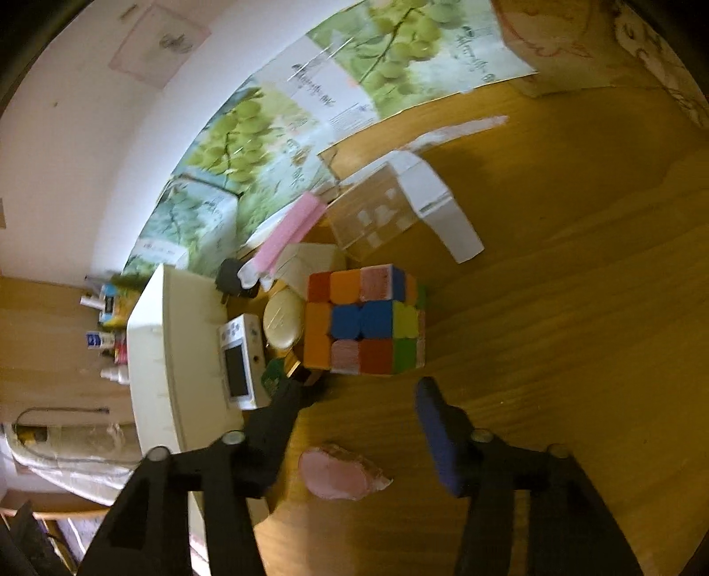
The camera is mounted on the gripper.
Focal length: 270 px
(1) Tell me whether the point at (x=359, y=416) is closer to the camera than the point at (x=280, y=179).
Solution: Yep.
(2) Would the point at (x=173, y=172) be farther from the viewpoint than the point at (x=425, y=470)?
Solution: Yep.
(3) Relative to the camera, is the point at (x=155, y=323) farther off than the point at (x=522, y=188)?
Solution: Yep.
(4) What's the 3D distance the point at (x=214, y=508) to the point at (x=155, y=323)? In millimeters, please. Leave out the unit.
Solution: 459
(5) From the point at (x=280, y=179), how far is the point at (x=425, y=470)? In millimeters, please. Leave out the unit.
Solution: 310
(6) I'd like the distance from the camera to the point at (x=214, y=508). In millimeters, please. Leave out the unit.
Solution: 45
